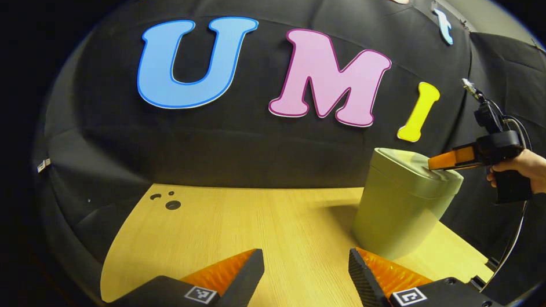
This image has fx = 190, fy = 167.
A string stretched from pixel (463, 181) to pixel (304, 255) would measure 100.9 centimeters.
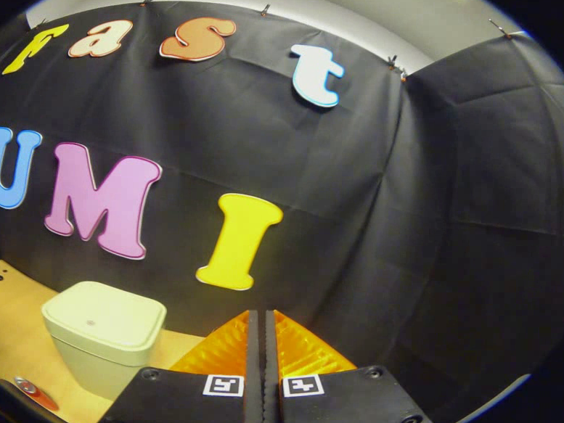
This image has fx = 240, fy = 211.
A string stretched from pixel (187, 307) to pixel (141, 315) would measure 27.5 centimeters.
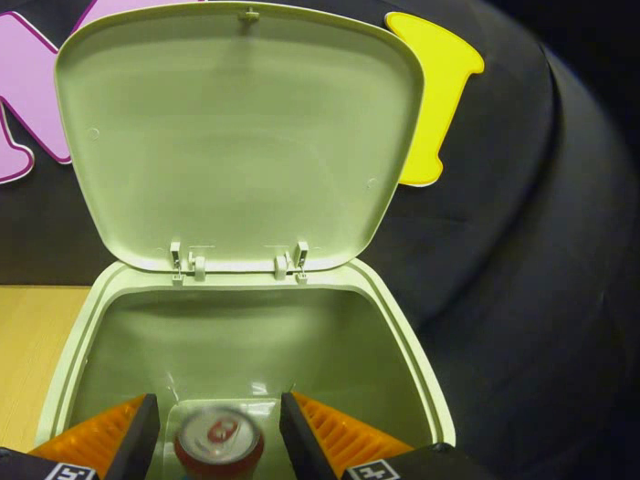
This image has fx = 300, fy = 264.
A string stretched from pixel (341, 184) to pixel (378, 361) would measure 13.5 centimeters.
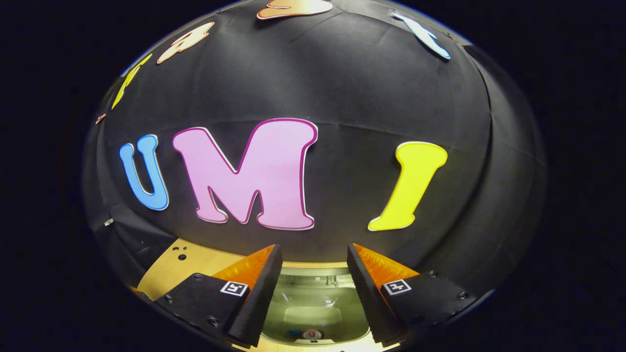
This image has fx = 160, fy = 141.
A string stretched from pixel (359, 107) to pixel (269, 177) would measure 24.1 centimeters.
